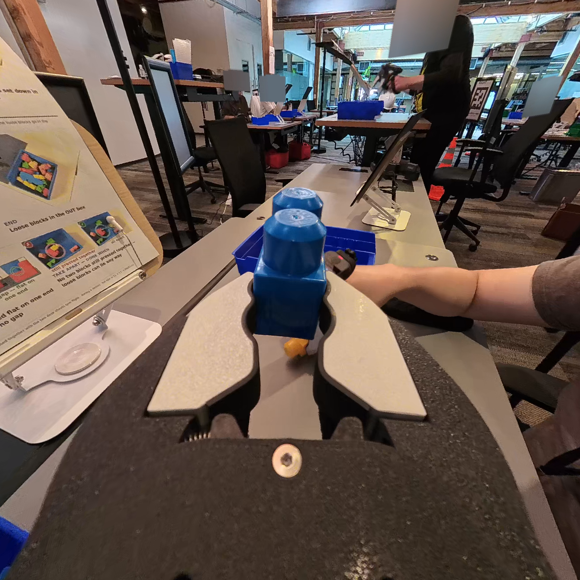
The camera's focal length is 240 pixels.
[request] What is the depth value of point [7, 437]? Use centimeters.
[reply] 31.9 cm
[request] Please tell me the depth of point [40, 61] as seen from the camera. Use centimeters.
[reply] 188.0 cm
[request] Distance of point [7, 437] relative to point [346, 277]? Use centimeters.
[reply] 48.9 cm
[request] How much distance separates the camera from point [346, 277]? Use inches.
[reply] 12.2 in
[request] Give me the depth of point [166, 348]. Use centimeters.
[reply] 7.9 cm
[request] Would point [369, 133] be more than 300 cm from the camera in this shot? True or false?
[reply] false
